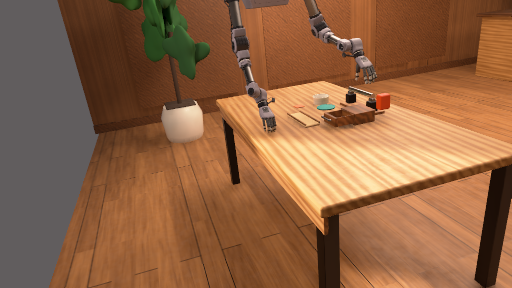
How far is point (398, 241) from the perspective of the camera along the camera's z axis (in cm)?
223.2

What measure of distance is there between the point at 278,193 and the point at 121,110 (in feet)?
10.449

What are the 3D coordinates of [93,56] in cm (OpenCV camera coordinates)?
(-221.5, -119.3, 477.8)

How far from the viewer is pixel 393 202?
2.647m

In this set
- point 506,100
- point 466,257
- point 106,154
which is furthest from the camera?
point 506,100

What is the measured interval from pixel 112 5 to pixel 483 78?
18.861ft

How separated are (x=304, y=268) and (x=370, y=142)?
0.866 m

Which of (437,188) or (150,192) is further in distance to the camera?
(150,192)

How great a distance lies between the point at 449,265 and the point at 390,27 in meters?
4.947

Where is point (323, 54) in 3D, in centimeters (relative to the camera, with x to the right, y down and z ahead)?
(111.0, -147.2, 576.3)

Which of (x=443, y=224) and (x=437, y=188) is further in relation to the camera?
(x=437, y=188)

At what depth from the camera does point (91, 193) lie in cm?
331.4

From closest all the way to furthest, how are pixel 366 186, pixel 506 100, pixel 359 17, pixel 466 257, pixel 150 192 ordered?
pixel 366 186, pixel 466 257, pixel 150 192, pixel 506 100, pixel 359 17

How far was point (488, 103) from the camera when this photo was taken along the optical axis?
14.844 ft

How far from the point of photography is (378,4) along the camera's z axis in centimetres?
577.5

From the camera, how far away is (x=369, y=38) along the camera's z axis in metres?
5.971

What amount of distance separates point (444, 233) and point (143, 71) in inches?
167.25

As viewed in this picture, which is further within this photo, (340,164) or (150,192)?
(150,192)

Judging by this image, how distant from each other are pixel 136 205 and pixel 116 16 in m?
2.935

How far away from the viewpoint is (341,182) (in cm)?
143.2

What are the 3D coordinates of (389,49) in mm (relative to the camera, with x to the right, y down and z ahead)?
(2329, -1649, 6114)

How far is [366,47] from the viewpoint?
6.009 m

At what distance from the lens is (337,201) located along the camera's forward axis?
1303 millimetres
